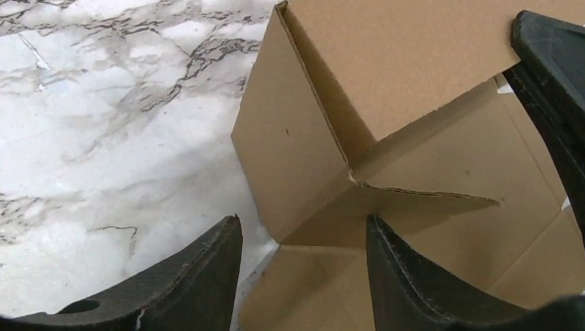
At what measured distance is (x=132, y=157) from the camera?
0.602ft

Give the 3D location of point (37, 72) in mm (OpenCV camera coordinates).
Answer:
(-102, -37, 178)

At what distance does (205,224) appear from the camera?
0.187 metres

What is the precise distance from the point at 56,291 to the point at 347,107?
127mm

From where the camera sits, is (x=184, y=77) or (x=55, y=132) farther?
(x=184, y=77)

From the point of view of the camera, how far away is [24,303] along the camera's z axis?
15.7 cm

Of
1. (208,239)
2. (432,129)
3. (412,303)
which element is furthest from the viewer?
(432,129)

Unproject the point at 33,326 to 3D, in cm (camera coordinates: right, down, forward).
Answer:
(-2.6, 1.6, 4.4)

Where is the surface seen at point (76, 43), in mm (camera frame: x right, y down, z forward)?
(-90, -51, 186)

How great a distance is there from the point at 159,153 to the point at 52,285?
0.064 metres

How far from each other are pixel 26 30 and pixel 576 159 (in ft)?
0.706

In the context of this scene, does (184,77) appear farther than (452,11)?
Yes

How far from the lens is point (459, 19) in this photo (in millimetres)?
139

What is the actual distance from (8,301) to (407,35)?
164mm

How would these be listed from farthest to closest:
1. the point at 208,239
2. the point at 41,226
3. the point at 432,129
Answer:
the point at 432,129 > the point at 41,226 > the point at 208,239

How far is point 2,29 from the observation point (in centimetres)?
17.7

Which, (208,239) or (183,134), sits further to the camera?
(183,134)

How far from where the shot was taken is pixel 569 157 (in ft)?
0.460

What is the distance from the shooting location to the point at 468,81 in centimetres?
13.1

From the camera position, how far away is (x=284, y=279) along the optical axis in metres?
0.191

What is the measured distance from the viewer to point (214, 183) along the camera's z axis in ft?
0.635

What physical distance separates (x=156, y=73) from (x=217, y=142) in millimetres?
41

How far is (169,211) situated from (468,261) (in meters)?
0.164
